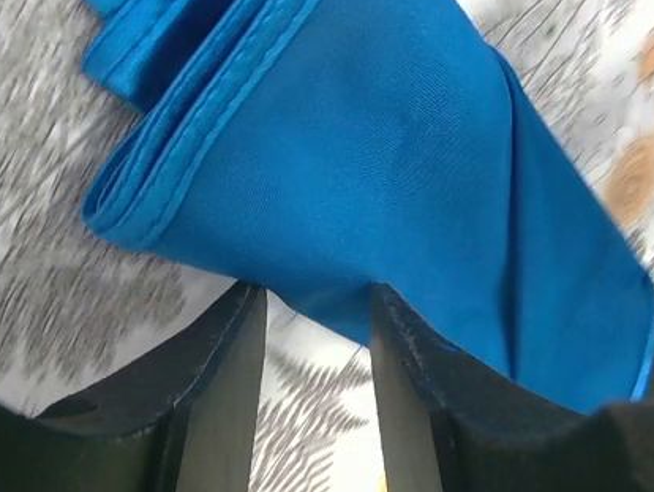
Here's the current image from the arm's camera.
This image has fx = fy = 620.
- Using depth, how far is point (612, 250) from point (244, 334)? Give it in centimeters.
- Roughly 18.0 cm
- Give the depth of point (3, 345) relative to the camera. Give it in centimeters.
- Roughly 13.3 cm
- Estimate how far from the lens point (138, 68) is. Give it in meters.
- Roughly 0.119 m
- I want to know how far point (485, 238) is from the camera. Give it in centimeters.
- Roughly 18.6 cm
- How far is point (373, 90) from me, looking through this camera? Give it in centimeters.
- Roughly 14.1 cm
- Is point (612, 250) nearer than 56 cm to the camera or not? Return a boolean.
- True
